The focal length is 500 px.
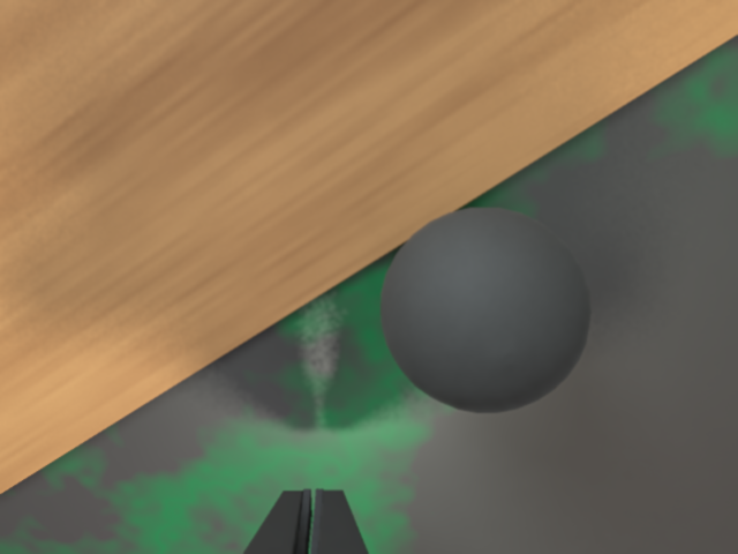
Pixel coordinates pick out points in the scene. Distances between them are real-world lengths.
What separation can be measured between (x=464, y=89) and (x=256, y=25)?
47 mm

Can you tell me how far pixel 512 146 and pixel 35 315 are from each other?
0.13 meters

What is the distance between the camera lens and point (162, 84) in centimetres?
11.1

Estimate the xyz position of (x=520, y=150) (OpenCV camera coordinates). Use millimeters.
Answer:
(35, -29, 117)

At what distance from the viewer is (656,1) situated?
106 millimetres

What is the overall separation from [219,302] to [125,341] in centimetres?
2.8

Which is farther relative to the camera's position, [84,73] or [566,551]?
[566,551]

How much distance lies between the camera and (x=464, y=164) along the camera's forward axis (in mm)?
118

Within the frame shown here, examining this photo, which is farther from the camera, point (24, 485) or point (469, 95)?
point (24, 485)

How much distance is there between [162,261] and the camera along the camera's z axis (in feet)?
0.41

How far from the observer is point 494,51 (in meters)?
0.11

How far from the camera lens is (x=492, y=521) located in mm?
157

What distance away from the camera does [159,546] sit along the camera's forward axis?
15.9 centimetres

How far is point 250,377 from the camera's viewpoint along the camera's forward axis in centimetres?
13.8

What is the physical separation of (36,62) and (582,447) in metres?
0.17

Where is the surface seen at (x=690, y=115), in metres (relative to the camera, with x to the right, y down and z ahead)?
(0.074, -0.037, 0.116)
